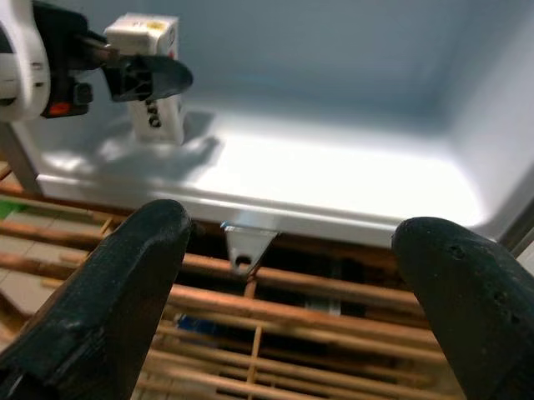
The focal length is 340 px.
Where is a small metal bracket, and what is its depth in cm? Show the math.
Position in the image: (247, 243)
Edges: (241, 274), (250, 227)
Apparent size = sqrt((250 - 241)^2 + (274 - 227)^2) = 48 px
True size ≈ 3.6 cm
Depth = focal length * true size / apparent size = 340 * 3.6 / 48 = 25.5 cm
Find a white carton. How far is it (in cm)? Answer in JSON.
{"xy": [136, 33], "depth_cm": 22.8}
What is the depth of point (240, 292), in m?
0.250
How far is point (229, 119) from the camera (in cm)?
31.6
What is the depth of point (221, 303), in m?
0.224
